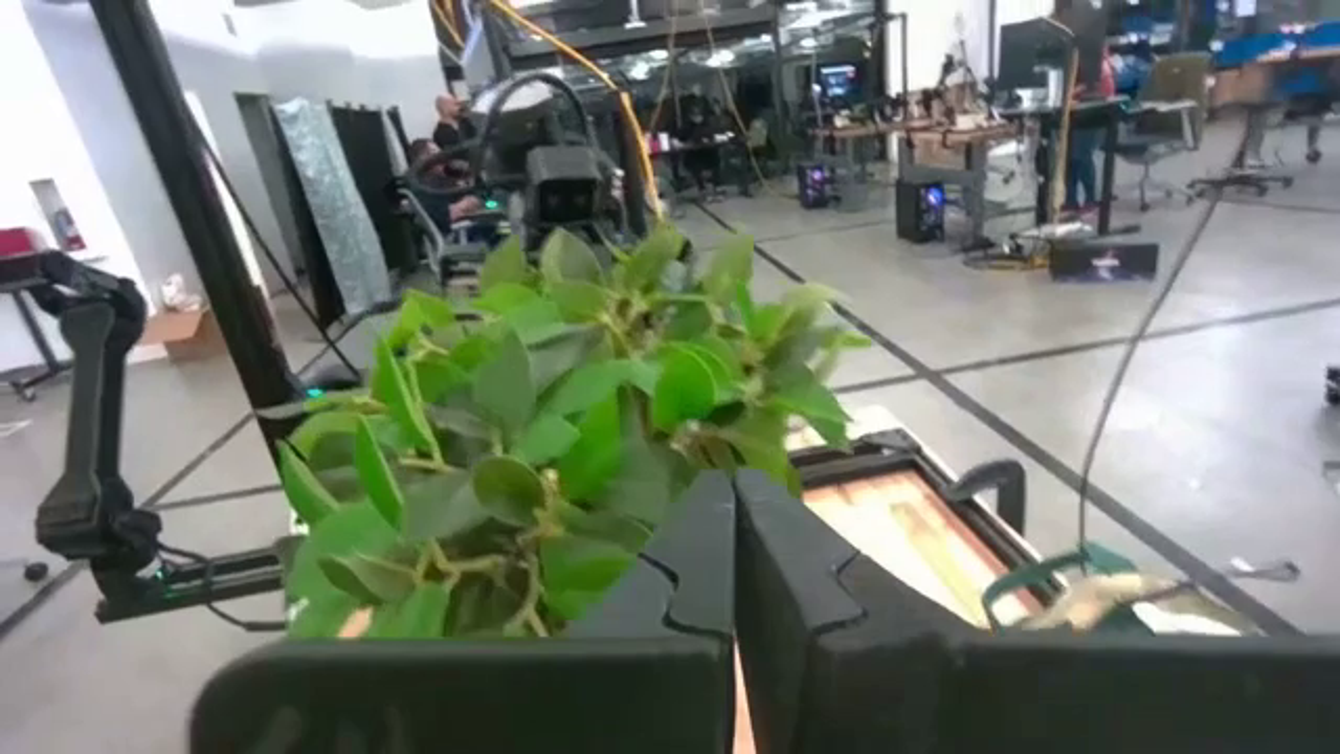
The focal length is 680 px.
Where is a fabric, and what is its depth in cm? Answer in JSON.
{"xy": [342, 218], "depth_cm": 506.9}
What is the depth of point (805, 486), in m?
0.855
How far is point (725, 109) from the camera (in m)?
6.559
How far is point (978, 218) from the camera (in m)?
4.928
